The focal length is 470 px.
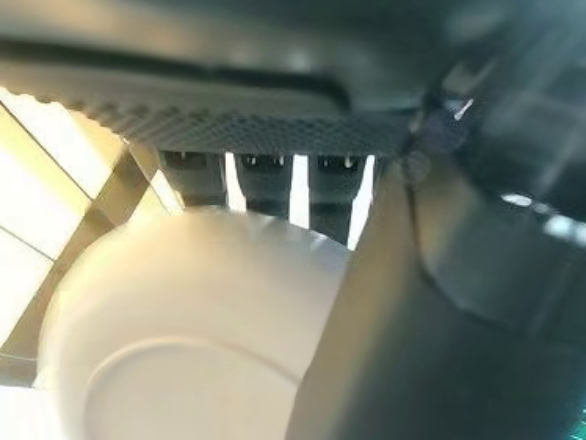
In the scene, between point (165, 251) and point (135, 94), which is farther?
point (165, 251)

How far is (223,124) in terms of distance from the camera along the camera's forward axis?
0.075m

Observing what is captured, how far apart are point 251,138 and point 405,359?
0.044m

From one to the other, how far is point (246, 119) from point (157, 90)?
0.013m

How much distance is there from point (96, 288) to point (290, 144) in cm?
6.5

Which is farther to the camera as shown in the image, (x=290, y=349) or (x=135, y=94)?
(x=290, y=349)

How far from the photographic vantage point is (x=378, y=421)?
5.8 cm

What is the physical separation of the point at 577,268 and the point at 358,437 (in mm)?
34

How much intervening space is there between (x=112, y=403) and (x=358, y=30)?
101mm

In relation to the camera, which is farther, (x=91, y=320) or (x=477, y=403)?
(x=91, y=320)

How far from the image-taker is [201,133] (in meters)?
0.080

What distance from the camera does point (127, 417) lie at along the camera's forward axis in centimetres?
11.3

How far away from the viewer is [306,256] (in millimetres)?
104

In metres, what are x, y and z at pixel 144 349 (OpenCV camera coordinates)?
(-0.034, 0.030, 0.109)

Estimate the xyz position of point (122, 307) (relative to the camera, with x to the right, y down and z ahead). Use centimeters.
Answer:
(-3.8, 2.0, 11.0)

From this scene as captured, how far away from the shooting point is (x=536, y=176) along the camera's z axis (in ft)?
0.177

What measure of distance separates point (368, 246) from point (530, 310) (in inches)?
0.83

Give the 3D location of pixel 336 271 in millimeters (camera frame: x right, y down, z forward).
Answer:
(9, 11, 101)

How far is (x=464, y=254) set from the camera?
50mm

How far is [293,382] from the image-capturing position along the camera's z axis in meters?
0.096

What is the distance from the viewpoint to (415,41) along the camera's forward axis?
0.055m
